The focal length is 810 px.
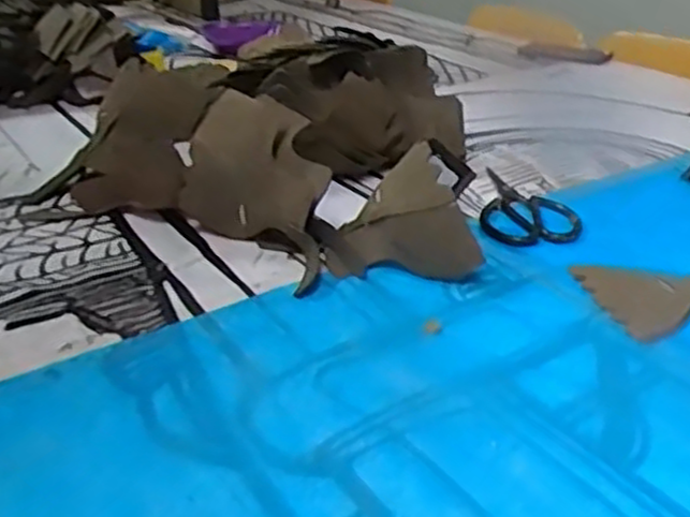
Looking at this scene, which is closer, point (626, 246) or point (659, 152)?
point (626, 246)

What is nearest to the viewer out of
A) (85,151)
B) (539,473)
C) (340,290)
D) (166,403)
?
(539,473)

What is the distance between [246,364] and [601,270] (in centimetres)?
32.3

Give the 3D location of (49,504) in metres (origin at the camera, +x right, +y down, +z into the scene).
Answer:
(-0.175, 0.147, 0.490)

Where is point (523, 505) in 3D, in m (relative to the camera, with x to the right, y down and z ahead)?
(0.104, 0.145, 0.468)

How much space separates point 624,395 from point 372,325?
0.20 m

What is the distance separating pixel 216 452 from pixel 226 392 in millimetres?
69

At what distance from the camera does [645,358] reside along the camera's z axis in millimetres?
598

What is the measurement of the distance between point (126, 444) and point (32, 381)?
0.12 m

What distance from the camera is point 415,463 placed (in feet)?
1.67

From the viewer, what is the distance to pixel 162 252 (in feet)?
2.50

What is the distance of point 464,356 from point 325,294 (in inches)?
5.82

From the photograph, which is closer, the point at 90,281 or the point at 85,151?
the point at 90,281

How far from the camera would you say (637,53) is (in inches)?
58.92

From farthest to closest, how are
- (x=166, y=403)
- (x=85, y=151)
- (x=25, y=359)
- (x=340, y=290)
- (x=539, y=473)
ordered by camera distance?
(x=85, y=151), (x=340, y=290), (x=25, y=359), (x=166, y=403), (x=539, y=473)

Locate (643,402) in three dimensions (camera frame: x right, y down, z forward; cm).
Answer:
(20.7, 10.0, 55.1)

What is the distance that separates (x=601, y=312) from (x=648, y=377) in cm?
8.8

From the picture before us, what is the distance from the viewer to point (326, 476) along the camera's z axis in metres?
0.50

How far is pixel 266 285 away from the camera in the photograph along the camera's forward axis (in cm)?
72.5

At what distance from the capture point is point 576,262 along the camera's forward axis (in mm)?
728

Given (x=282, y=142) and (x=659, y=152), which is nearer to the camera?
(x=282, y=142)

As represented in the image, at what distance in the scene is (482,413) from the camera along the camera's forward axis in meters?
0.55

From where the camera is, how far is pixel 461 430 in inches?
21.04
